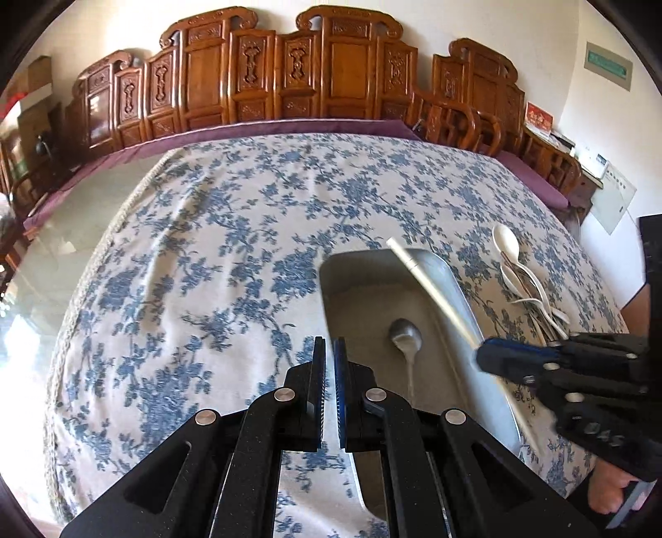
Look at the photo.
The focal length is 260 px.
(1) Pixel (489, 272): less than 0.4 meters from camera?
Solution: Yes
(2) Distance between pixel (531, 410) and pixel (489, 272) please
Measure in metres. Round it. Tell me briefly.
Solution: Just about 0.19 meters.
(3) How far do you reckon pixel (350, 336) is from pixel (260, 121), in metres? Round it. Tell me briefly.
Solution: Just about 1.17 meters.
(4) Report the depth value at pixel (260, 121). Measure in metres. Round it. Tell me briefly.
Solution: 1.00 meters, roughly.
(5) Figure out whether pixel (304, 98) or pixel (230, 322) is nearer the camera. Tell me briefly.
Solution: Pixel (230, 322).
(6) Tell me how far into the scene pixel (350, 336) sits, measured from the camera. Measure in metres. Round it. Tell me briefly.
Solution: Roughly 0.23 meters.
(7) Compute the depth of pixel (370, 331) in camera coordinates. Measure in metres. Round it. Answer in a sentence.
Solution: It's 0.23 meters away.
